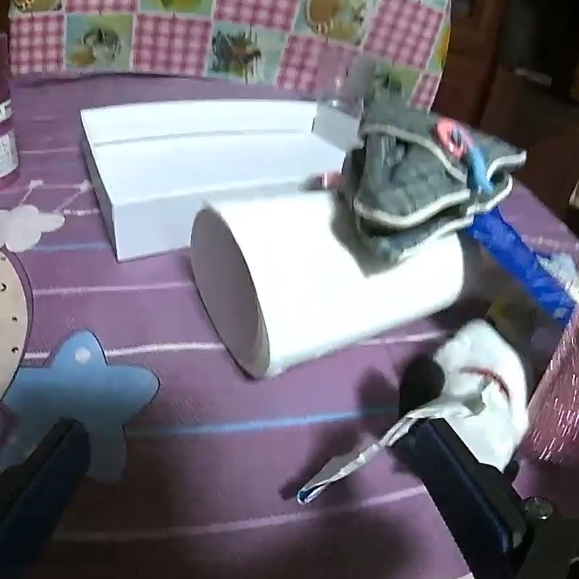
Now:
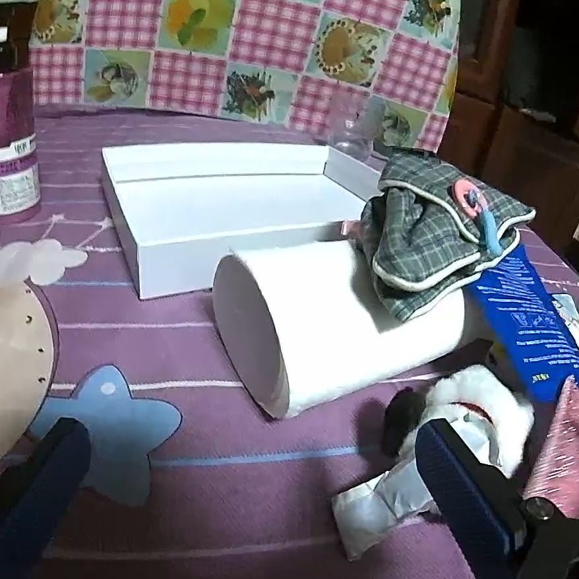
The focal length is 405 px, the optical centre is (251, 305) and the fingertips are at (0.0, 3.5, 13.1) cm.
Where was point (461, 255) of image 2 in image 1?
[449, 192]
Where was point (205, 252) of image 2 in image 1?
[183, 209]
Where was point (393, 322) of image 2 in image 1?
[381, 265]
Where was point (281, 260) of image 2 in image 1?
[260, 211]
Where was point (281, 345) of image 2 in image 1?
[259, 299]
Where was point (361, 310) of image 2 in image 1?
[345, 256]
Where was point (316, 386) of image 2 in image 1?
[300, 344]
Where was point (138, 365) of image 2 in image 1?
[114, 329]
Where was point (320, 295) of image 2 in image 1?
[300, 244]
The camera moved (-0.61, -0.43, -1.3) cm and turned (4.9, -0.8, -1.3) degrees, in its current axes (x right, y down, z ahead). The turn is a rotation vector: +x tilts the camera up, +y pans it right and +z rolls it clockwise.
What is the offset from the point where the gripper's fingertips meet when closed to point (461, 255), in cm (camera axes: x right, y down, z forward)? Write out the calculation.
In image 1: (449, 192)
Lens distortion: too large to triangulate
Depth ≈ 16.1 cm
Right of the camera ≈ 9.3 cm
Down from the camera ≈ -2.2 cm
From the fingertips = (right, down, depth) - fingertips = (9.3, -2.2, 16.1) - (0.0, 3.5, 13.1) = (9.3, -5.7, 3.0) cm
Between the fingers? no
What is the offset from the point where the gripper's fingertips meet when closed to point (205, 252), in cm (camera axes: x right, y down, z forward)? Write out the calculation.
In image 1: (183, 209)
Lens distortion: too large to triangulate
Depth ≈ 23.8 cm
Right of the camera = (x - centre x) · depth / focal length = (205 - 251) · 23.8 / 405 = -2.7 cm
Down from the camera = (y - centre y) · depth / focal length = (252 - 305) · 23.8 / 405 = -3.1 cm
From the fingertips = (right, down, depth) - fingertips = (-2.7, -3.1, 23.8) - (0.0, 3.5, 13.1) = (-2.7, -6.6, 10.7) cm
Between the fingers? no
